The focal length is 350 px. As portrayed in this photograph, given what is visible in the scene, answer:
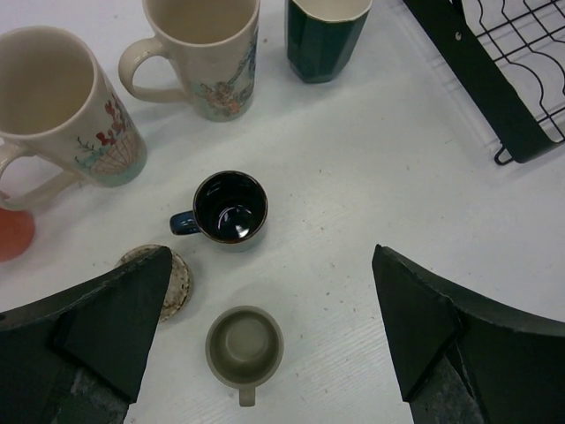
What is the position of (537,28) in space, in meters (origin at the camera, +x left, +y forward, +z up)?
(-0.311, 0.425, 0.232)

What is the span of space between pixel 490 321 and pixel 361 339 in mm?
295

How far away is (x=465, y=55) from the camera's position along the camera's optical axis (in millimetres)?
373

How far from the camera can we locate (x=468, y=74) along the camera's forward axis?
0.382 meters

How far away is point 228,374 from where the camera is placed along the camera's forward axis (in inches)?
11.63

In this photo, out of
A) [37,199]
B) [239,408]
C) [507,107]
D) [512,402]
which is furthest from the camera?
[507,107]

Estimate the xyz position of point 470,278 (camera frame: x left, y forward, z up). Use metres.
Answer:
(-0.196, 0.366, -0.068)

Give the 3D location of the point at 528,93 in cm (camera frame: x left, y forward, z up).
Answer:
(-28.5, 40.4, 14.4)

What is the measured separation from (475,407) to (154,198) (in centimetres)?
35.0

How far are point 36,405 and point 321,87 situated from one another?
15.74 inches

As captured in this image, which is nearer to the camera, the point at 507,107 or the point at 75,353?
the point at 75,353

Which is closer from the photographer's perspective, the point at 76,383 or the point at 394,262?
the point at 76,383

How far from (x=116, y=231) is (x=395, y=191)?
303 millimetres

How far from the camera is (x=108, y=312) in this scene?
9.9cm

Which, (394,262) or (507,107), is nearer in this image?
(394,262)

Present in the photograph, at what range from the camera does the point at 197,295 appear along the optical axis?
34.7 cm

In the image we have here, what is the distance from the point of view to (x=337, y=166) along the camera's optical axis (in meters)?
0.387

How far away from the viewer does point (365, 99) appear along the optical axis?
1.342ft

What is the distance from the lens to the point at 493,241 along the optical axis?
377mm

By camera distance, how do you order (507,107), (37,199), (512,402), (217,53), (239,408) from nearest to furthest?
(512,402)
(217,53)
(37,199)
(239,408)
(507,107)

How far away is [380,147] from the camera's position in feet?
1.297

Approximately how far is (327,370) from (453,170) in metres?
0.260

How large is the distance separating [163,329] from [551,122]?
48.5 cm
